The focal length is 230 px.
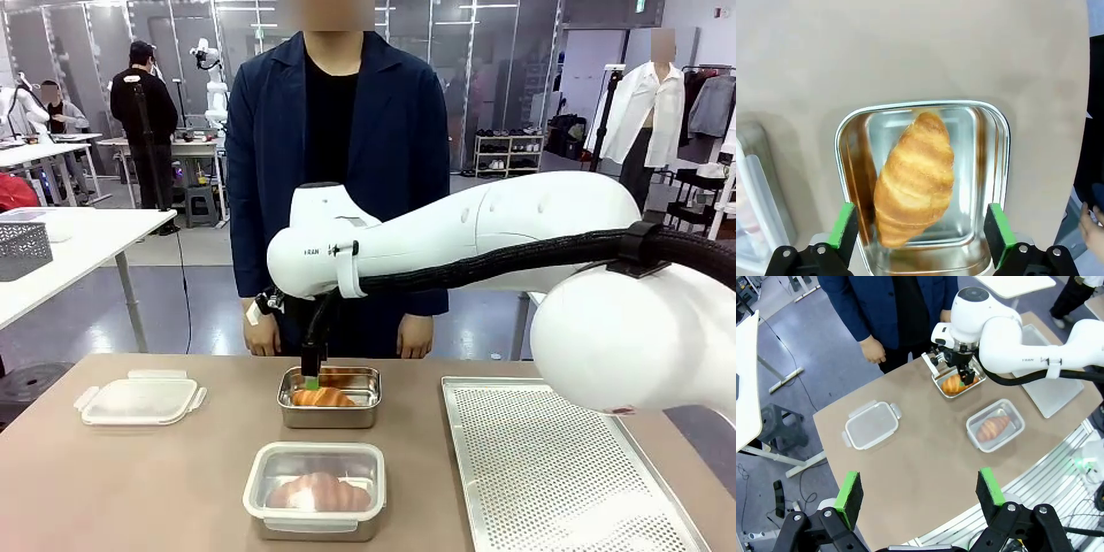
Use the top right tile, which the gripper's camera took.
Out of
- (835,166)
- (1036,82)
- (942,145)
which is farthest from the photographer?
(835,166)

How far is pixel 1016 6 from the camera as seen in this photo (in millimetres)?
176

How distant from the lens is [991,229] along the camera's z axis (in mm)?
116

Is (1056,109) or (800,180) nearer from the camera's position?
(1056,109)

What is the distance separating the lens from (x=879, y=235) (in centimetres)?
21.3

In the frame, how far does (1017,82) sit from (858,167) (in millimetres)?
165

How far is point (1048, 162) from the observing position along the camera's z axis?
0.224 m

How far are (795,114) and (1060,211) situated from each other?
331 millimetres

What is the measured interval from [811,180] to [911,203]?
12.4cm

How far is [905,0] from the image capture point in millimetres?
177

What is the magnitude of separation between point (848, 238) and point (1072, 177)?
254mm

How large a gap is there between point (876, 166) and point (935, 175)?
0.071 metres

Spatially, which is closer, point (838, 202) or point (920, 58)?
point (920, 58)

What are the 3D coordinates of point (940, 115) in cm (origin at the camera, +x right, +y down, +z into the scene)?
(1.8, -2.1, 20.4)

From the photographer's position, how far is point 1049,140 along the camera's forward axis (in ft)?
0.709

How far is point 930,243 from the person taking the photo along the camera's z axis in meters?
0.247

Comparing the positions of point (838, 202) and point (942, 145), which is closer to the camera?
point (942, 145)

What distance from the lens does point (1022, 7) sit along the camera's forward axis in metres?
0.176

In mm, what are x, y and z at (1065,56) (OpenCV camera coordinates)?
(148, -84, 189)

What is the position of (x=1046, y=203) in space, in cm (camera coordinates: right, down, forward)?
(15.4, 7.9, 24.0)

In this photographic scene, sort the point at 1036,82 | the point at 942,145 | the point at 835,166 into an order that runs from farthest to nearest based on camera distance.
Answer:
1. the point at 835,166
2. the point at 1036,82
3. the point at 942,145

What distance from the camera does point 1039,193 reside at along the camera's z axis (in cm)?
23.5

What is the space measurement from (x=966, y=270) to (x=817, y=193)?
18.4cm
